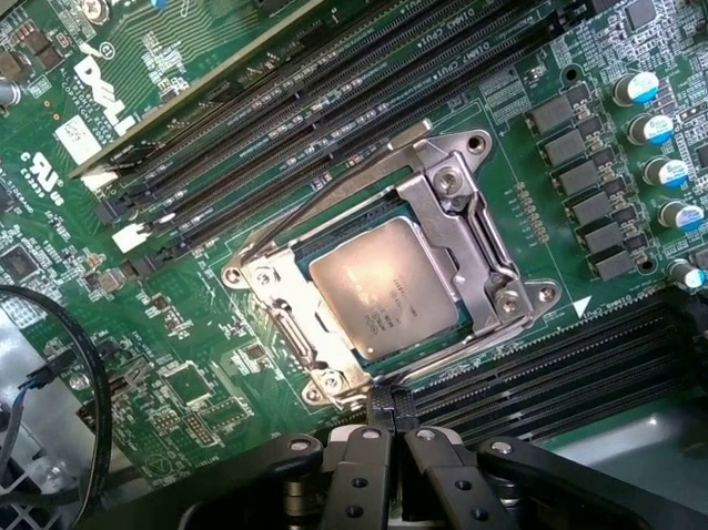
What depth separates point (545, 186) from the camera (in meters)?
0.138

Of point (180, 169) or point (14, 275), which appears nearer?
point (180, 169)

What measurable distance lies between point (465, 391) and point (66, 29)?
7.20 inches

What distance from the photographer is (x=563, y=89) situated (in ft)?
0.421

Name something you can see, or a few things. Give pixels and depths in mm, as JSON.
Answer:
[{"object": "green motherboard", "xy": [222, 377], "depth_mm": 176}, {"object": "metal-framed socket", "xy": [465, 211], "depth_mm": 139}]

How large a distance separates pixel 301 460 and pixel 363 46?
0.113m

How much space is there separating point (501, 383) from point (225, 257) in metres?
0.111

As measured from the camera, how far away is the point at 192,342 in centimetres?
17.2

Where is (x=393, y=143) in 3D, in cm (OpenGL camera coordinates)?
(1.2, 3.8, -13.7)

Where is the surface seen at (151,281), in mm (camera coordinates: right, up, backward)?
(-77, -6, -165)

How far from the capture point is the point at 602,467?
0.534 ft

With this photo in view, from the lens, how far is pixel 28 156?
6.05 inches

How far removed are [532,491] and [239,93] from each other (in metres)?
0.129

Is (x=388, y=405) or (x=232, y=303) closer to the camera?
(x=388, y=405)

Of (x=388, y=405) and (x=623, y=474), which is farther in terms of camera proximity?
(x=623, y=474)

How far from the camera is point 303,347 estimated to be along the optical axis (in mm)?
158

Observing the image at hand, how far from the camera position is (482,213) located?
13.8 centimetres

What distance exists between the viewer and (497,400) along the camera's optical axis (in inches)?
6.35
